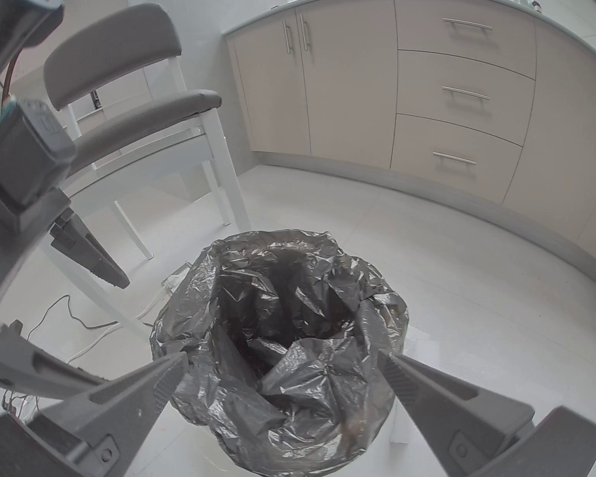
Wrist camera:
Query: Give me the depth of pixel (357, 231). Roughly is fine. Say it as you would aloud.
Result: Twenty-six inches
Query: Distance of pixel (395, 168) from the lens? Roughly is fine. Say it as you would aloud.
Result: Thirty inches
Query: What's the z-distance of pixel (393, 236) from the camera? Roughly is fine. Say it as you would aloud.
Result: Twenty-five inches
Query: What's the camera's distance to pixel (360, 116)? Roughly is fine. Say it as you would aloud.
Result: Twenty-eight inches
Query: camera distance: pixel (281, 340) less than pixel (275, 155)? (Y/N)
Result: Y
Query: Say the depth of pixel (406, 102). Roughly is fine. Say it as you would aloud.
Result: Twenty-three inches
